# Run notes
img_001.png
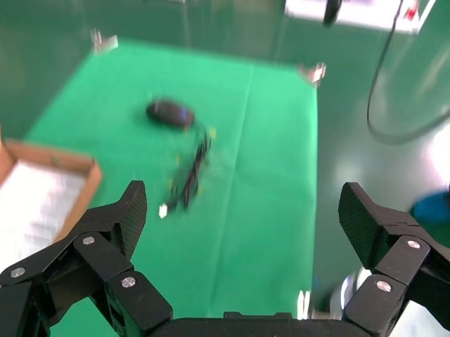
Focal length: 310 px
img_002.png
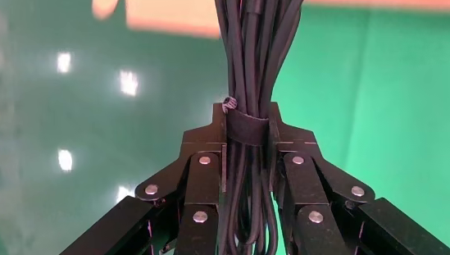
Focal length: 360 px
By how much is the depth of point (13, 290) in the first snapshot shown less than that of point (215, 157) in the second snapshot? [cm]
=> 4.1 centimetres
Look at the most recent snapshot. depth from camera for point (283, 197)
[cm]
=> About 11.8 centimetres
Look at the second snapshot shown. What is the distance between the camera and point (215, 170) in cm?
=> About 11.7 centimetres
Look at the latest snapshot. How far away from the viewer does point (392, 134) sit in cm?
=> About 30.4 centimetres
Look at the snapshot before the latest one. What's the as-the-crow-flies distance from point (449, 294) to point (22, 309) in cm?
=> About 12.5 centimetres
